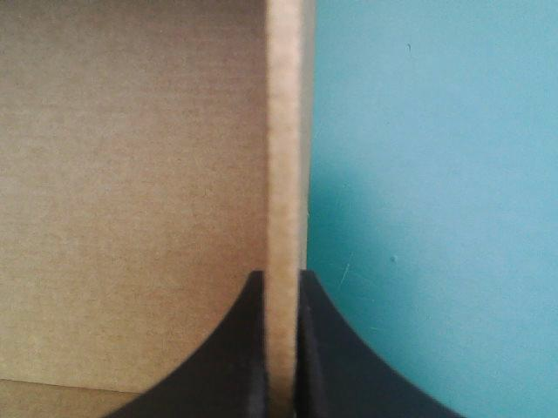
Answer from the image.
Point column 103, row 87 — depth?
About 152 mm.

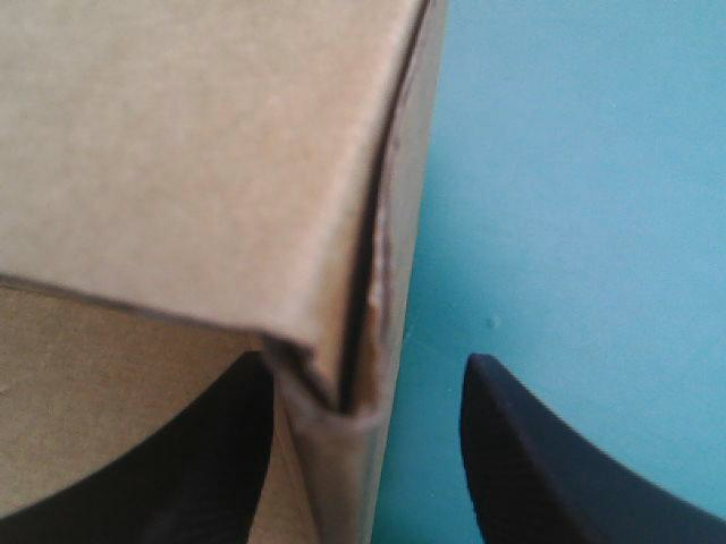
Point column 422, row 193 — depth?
About 245 mm.

